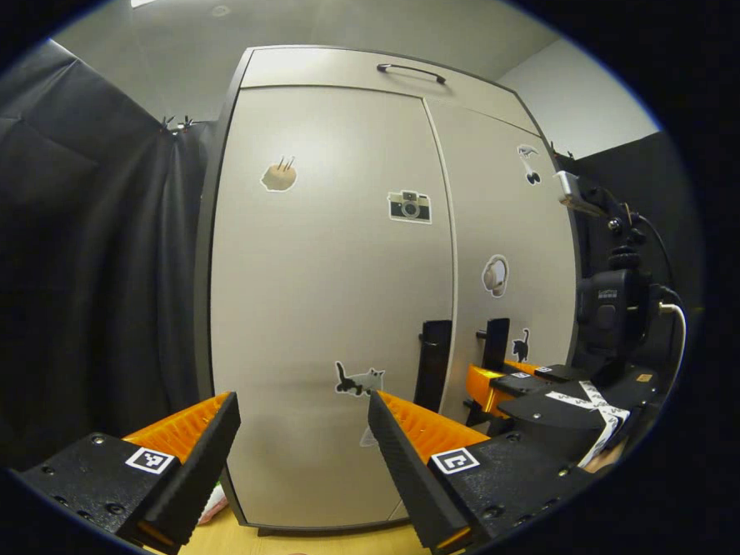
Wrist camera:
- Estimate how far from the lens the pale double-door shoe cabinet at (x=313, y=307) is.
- around 24.2 cm
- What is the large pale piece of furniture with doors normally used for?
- It is normally used for storing things behind closed doors.
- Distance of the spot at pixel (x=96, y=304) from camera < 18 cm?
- no
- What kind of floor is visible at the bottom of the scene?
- It is a light yellowish-brown floor that looks like wood.
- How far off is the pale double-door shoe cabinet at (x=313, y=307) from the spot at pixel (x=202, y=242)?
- around 12.9 cm
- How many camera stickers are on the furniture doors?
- Just one.
